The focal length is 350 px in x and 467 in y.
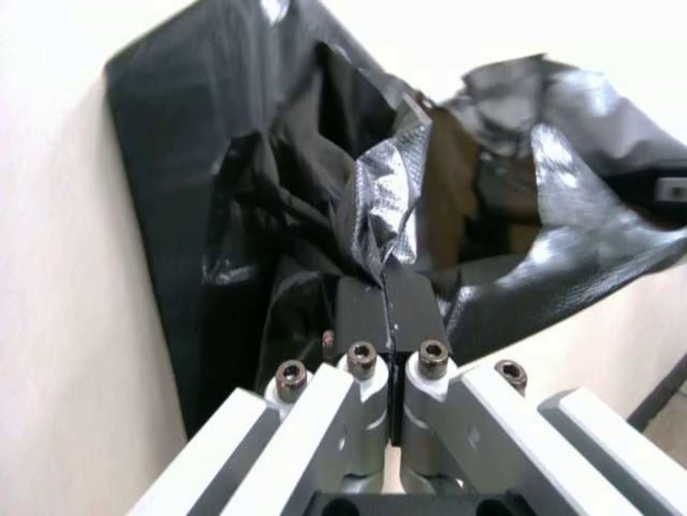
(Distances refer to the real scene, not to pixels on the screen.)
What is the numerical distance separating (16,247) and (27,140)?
6.0 centimetres

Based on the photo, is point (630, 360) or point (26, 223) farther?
point (630, 360)

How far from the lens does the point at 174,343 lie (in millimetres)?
284

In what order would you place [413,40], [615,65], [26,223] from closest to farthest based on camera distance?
1. [26,223]
2. [413,40]
3. [615,65]

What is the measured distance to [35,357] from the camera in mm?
267

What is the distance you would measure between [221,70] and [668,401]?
1319 millimetres

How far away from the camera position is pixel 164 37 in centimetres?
27.2

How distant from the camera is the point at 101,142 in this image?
27.6cm

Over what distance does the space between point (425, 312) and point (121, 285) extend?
27.4 centimetres

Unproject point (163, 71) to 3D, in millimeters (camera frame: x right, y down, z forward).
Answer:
(-142, -110, 271)

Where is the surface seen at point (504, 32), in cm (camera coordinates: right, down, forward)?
(23.5, -24.9, 50.9)

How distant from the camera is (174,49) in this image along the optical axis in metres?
0.274

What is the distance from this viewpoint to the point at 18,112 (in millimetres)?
252

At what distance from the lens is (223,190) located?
0.953ft

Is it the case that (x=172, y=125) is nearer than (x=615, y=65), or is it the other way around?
(x=172, y=125)

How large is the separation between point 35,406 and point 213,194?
0.184 meters

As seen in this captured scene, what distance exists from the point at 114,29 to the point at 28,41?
2.17 inches

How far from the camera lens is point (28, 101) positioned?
0.833ft

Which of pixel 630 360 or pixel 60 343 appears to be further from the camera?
pixel 630 360

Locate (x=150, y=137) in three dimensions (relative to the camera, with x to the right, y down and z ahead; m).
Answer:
(-0.150, -0.070, 0.269)

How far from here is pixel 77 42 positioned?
265mm

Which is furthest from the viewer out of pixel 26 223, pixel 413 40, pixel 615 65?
pixel 615 65

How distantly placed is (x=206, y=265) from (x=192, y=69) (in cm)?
11.9
